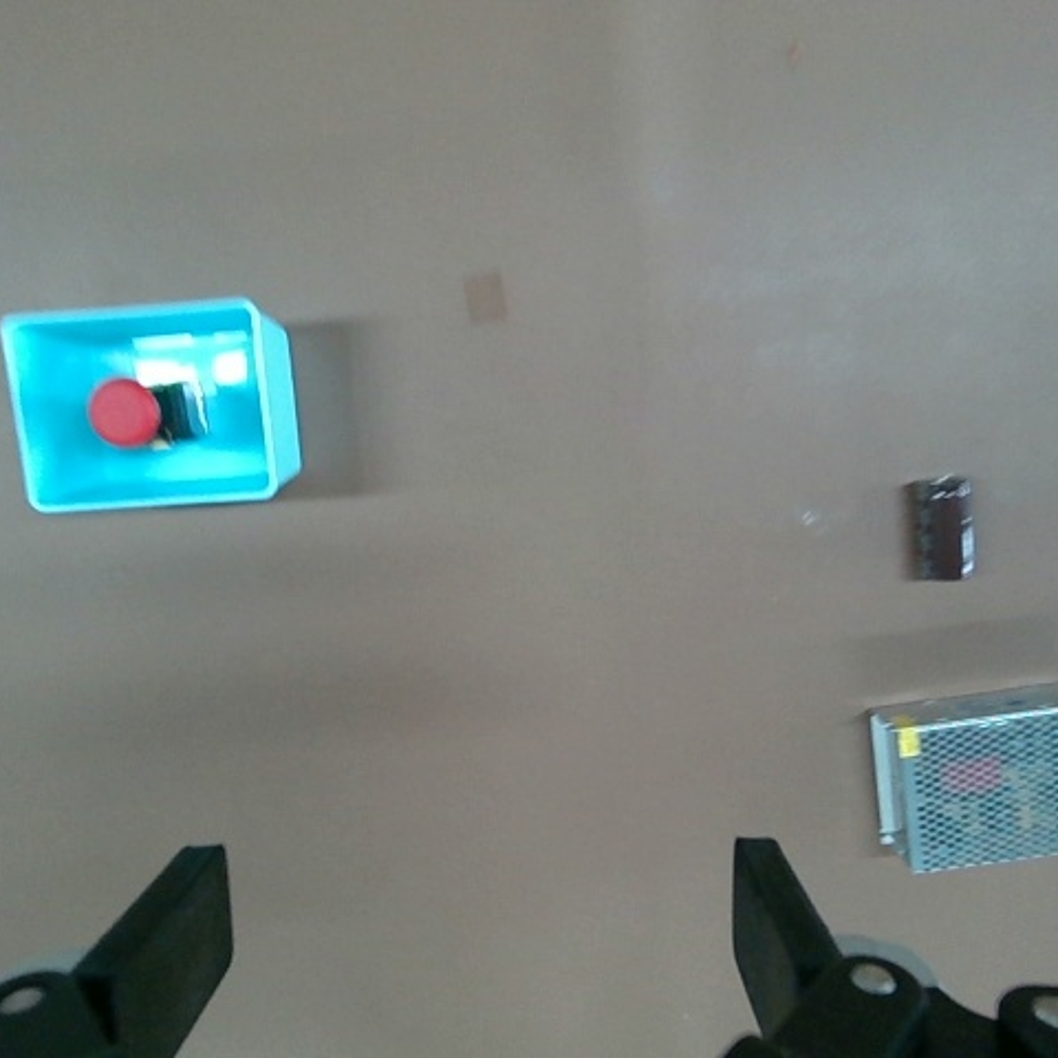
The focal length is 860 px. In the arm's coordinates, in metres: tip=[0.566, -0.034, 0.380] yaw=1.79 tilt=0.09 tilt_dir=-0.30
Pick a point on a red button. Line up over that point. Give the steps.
Red button: pixel (124, 408)
Going straight down, the gripper lands at: (551, 534)
Gap right in the picture ~ -0.230 m
Gap up in the picture ~ 0.085 m
Picture right, in the arm's axes = (cos(yaw), sin(yaw)) = (cos(1.79), sin(1.79)) = (-0.217, 0.976)
Picture up, in the arm's axes = (-sin(yaw), cos(yaw)) = (-0.976, -0.217)
Move = gap right * picture right + gap up * picture up = -0.230 * (-0.217, 0.976) + 0.085 * (-0.976, -0.217) = (-0.033, -0.243) m
Goal = tip + move = (0.566, -0.034) + (-0.033, -0.243) = (0.533, -0.277) m
Length of the move = sqrt((-0.033)**2 + (-0.243)**2) = 0.245 m
Lined up to begin with (within 0.02 m)? 0.245 >= 0.02, so no
